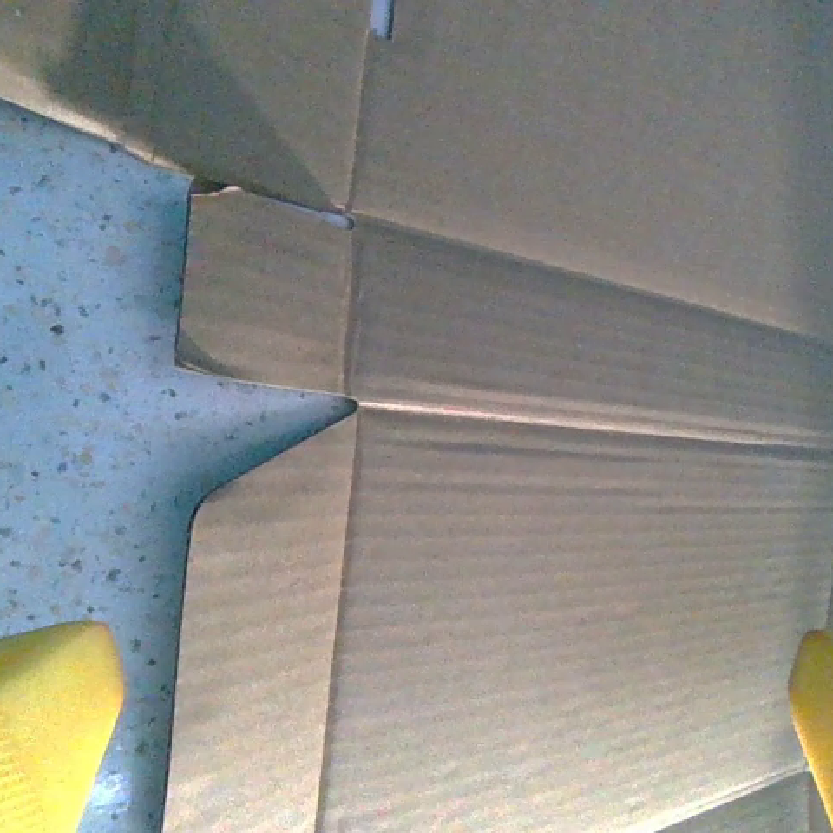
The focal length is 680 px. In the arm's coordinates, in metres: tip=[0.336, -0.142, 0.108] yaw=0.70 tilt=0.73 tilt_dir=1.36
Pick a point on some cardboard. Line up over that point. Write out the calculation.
Cardboard: pixel (271, 530)
Where the gripper would land: (237, 536)
Error right in the image ≈ 0.008 m
Error up in the image ≈ 0.001 m
Image right, in the arm's axes = (cos(yaw), sin(yaw)) = (cos(0.70), sin(0.70)) = (0.765, 0.644)
Image up, in the arm's axes = (-sin(yaw), cos(yaw)) = (-0.644, 0.765)
Move = error right × image right + error up × image up = 0.008 × (0.765, 0.644) + 0.001 × (-0.644, 0.765) = (0.005, 0.006) m
Target = tip + move = (0.336, -0.142) + (0.005, 0.006) = (0.341, -0.136) m
Length of the move = √(0.005² + 0.006²) = 0.008 m
Already lined up (within 0.02 m)? 0.008 < 0.02, so yes
